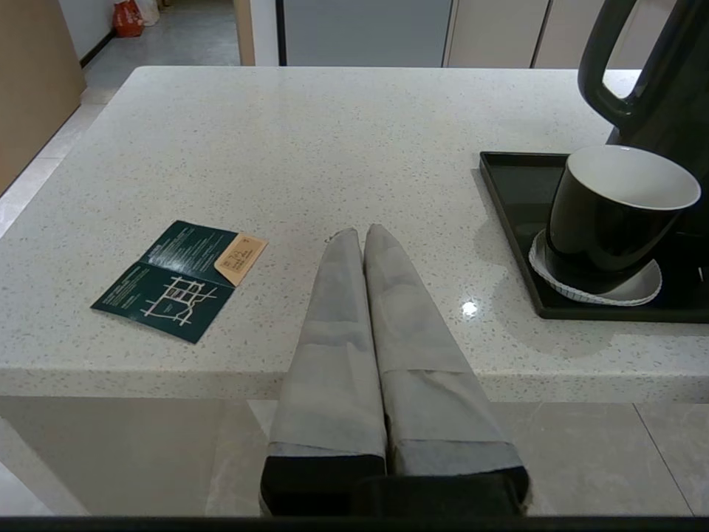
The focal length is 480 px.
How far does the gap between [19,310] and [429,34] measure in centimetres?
180.2

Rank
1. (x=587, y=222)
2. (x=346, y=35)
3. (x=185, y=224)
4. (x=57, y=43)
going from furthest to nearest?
(x=57, y=43) → (x=346, y=35) → (x=185, y=224) → (x=587, y=222)

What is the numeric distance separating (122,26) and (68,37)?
1.169 meters

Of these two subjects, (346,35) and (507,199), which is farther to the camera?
(346,35)

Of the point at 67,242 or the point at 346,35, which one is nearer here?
the point at 67,242

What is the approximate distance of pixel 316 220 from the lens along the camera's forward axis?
18.81 inches

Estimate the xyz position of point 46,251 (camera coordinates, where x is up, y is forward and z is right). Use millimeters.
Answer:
(13, 417, -285)

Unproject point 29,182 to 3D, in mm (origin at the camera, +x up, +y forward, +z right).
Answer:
(367, 1968, -1418)

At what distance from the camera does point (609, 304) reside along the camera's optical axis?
1.295 feet

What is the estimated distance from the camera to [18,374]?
33.6cm

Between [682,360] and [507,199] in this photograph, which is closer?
[682,360]

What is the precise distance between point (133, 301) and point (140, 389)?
73mm

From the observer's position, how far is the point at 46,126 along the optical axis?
223.5 cm

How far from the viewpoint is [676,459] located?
1181 mm

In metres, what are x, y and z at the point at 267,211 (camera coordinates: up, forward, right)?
(0.055, 0.483, -0.089)

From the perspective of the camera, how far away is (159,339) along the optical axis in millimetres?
356

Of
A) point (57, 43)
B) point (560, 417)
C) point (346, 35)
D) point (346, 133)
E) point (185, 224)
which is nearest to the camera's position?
point (185, 224)

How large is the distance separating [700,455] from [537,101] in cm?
101.7

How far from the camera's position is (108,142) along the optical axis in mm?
566

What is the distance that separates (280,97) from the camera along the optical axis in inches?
27.38

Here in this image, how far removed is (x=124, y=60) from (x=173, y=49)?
1.167ft

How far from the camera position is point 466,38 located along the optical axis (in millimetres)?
1867

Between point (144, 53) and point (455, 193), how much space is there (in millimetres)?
3459
